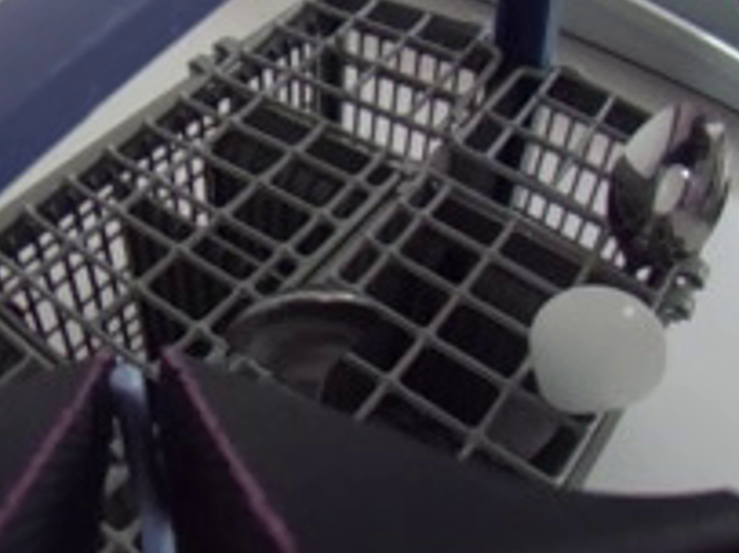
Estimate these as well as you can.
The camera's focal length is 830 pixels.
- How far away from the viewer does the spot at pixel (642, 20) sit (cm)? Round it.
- Depth: 43 cm.
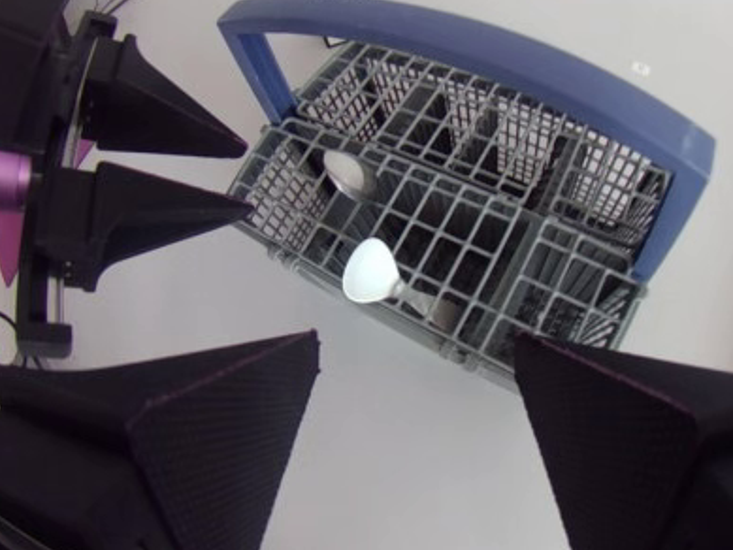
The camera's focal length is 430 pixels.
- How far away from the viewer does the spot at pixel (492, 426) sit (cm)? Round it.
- Depth: 27 cm.
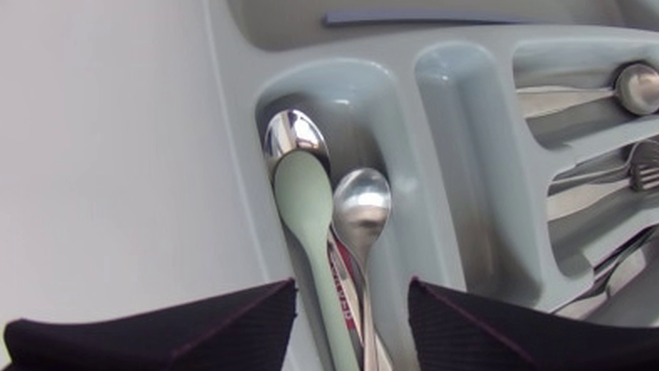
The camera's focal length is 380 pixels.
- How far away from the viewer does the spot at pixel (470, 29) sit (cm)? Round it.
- Depth: 15 cm.
